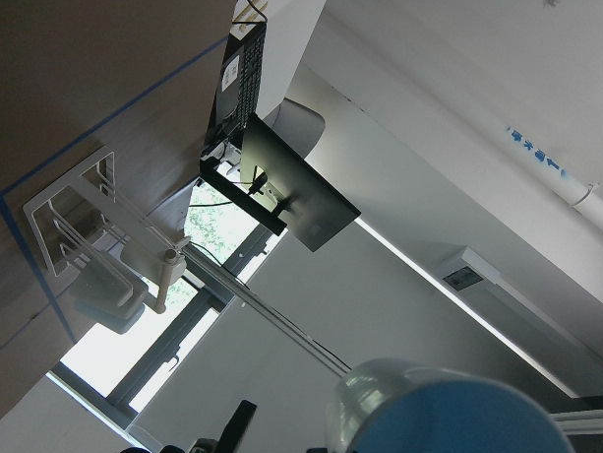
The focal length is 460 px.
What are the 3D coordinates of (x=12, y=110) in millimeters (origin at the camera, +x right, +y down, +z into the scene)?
(-266, -106, 419)

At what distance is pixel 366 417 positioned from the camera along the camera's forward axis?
0.615 feet

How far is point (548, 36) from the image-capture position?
2.281 metres

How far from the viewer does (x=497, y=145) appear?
2.400 metres

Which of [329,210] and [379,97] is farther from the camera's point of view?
[379,97]

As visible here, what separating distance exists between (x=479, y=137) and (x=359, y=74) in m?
0.717

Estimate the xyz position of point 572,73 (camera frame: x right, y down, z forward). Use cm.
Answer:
(138.1, -78.1, 233.8)

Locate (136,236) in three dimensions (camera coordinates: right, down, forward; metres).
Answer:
(-0.205, 0.013, 0.567)

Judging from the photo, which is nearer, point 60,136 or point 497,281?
point 60,136

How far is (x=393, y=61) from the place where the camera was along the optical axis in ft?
7.941

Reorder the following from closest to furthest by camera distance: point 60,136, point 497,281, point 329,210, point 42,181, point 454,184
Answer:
1. point 60,136
2. point 42,181
3. point 329,210
4. point 454,184
5. point 497,281

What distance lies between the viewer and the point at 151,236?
0.568m

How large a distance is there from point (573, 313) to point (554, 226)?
19.93 inches

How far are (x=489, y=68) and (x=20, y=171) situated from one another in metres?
2.576

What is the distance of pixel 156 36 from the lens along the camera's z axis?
0.538 metres

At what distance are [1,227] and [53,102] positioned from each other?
17.5 cm

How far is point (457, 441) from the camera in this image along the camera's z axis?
228 mm

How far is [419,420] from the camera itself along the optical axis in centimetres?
22.8

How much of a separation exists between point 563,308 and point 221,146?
6.802 feet

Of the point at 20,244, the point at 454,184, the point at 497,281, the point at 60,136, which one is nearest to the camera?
the point at 60,136

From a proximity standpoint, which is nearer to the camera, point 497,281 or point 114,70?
point 114,70

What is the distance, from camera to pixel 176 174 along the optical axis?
0.936 meters

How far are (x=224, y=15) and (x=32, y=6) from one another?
32.4 cm
